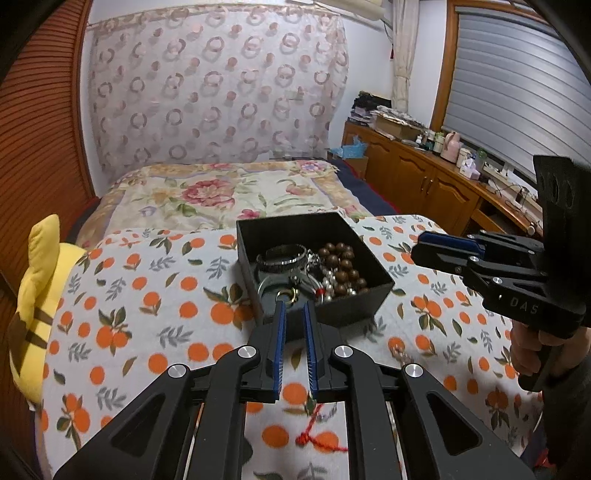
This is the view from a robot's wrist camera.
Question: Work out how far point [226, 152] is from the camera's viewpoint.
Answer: approximately 1839 millimetres

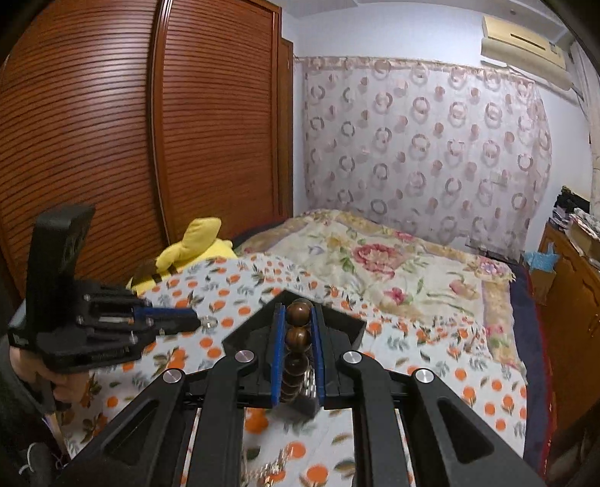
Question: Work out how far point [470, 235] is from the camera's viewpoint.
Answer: approximately 1625 millimetres

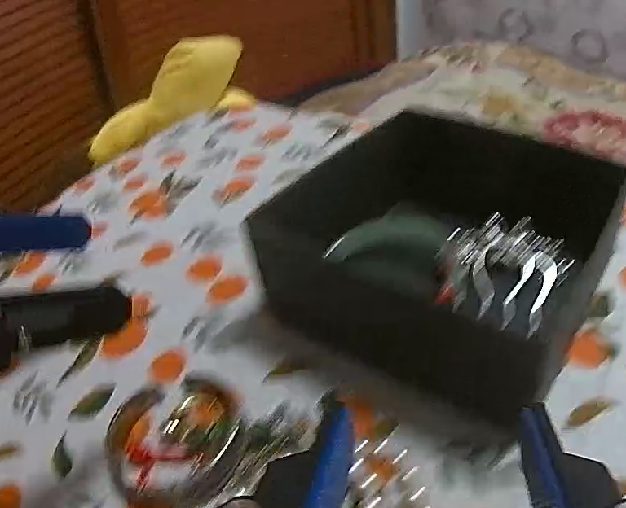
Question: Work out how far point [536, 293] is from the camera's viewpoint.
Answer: approximately 210 millimetres

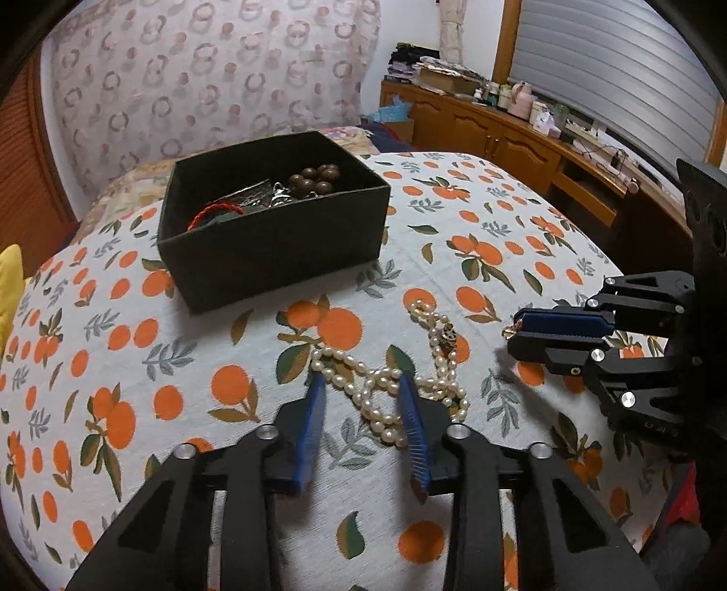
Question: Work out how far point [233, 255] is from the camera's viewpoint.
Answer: approximately 130 millimetres

